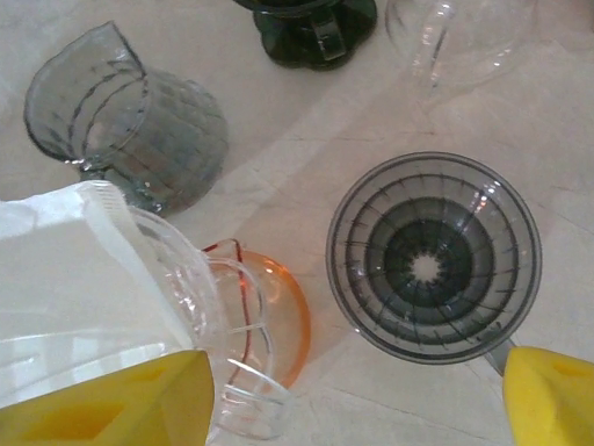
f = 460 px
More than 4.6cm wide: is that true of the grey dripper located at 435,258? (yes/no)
Yes.
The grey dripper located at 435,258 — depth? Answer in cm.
30.4cm.
